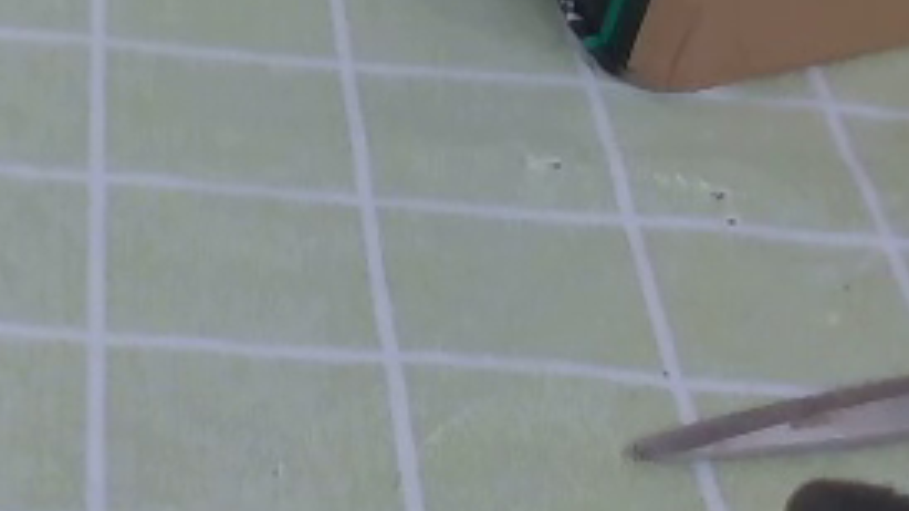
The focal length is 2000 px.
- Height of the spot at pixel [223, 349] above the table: 0.000 metres
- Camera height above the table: 0.225 metres
